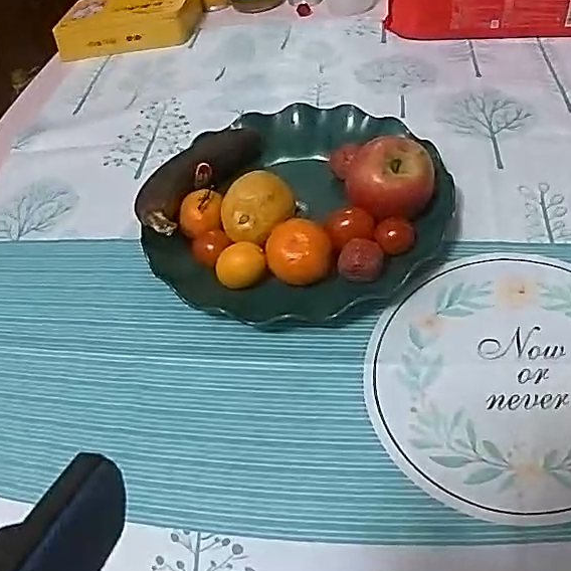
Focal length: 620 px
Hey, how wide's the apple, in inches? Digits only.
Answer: 2.7
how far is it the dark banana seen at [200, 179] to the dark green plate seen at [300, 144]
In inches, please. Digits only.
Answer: 4.0
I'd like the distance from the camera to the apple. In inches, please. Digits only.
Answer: 17.1
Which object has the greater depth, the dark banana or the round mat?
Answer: dark banana
